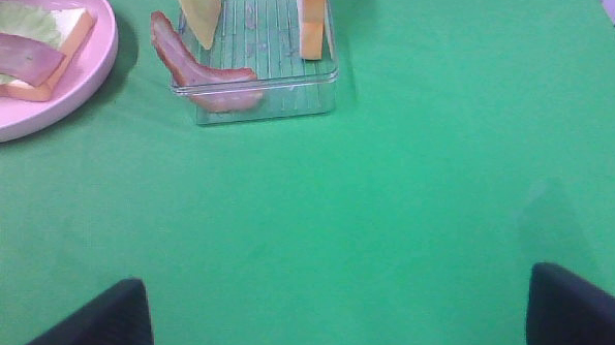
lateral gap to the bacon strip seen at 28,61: left 9.9 inches
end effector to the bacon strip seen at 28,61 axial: 14.0 inches
